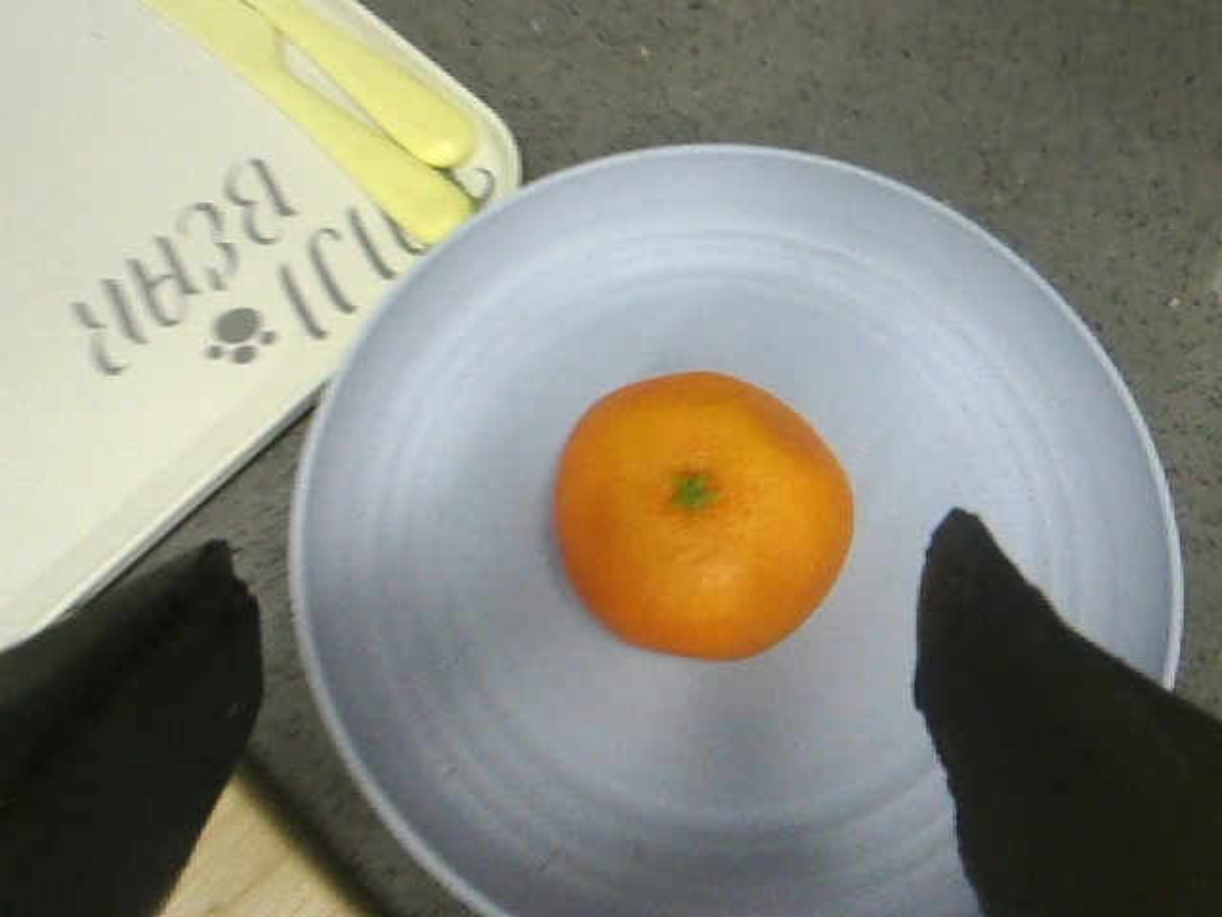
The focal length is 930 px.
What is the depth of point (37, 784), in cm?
6.7
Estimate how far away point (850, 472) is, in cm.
27.0
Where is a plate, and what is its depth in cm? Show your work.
Position in the image: (566, 772)
Edges: (293, 531), (1175, 531)
Size in the image = 1175 - 293 = 882 px
Real size ≈ 21.9 cm
Distance from the camera = focal length * real size / size in the image = 930 * 21.9 / 882 = 23.1 cm
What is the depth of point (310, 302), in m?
0.29
